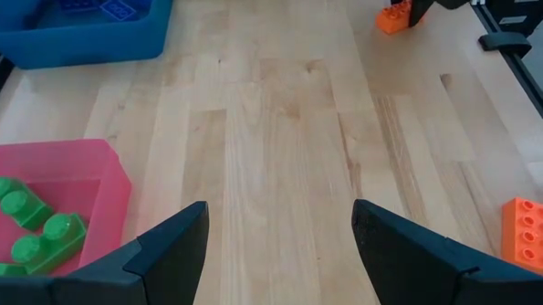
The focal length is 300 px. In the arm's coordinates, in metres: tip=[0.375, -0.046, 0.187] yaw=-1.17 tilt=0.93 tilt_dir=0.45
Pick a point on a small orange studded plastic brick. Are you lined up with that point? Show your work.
Small orange studded plastic brick: pixel (521, 210)
Where the gripper would land if it went straight down: (279, 303)
Offset right in the picture ≈ 0.229 m
Offset up in the picture ≈ 0.074 m
Picture right, in the arm's axes = (cos(yaw), sin(yaw)) = (cos(-1.17), sin(-1.17)) = (0.390, -0.921)
Picture up, in the arm's axes = (-sin(yaw), cos(yaw)) = (0.921, 0.390)
Move = offset right × picture right + offset up × picture up = 0.229 × (0.390, -0.921) + 0.074 × (0.921, 0.390) = (0.157, -0.182) m
Goal = tip + move = (0.375, -0.046) + (0.157, -0.182) = (0.532, -0.228) m
Distance to move = √(0.157² + (-0.182)²) = 0.240 m
Lined up (within 0.02 m)? 0.240 ≥ 0.02, so no
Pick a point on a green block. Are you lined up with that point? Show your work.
Green block: pixel (41, 251)
Where the gripper would land if it went straight down: (279, 303)
Offset right in the picture ≈ -0.225 m
Offset up in the picture ≈ 0.042 m
Picture right, in the arm's axes = (cos(yaw), sin(yaw)) = (cos(-1.17), sin(-1.17)) = (0.390, -0.921)
Picture up, in the arm's axes = (-sin(yaw), cos(yaw)) = (0.921, 0.390)
Move = offset right × picture right + offset up × picture up = -0.225 × (0.390, -0.921) + 0.042 × (0.921, 0.390) = (-0.049, 0.224) m
Goal = tip + move = (0.375, -0.046) + (-0.049, 0.224) = (0.326, 0.178) m
Distance to move = √((-0.049)² + 0.224²) = 0.229 m
Lined up (within 0.02 m)? 0.229 ≥ 0.02, so no
